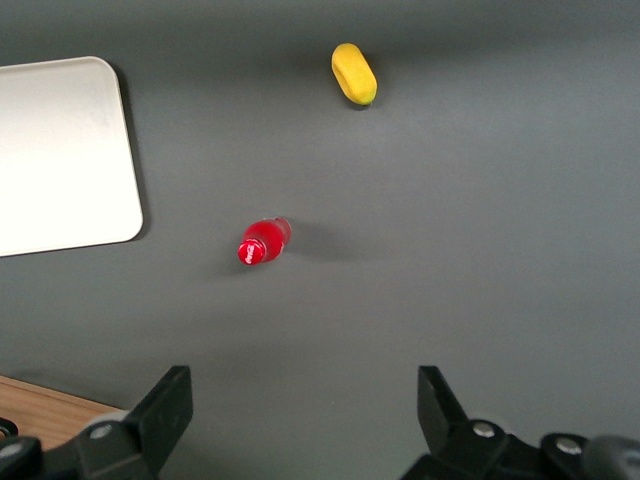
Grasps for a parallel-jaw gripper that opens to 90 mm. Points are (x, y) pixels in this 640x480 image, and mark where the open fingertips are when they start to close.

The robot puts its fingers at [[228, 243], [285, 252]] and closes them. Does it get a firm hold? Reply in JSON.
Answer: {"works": true}

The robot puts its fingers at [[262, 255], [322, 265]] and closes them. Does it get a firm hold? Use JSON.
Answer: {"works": false, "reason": "finger_hits_object"}

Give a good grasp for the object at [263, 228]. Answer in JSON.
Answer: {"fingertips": [[227, 237], [288, 252]]}

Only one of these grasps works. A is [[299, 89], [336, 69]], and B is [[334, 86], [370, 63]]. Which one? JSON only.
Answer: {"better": "B", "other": "finger_hits_object"}

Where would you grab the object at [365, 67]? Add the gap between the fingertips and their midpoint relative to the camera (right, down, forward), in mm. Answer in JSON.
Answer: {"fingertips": [[332, 86], [372, 64]], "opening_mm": 64, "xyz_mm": [40, -236, 550]}

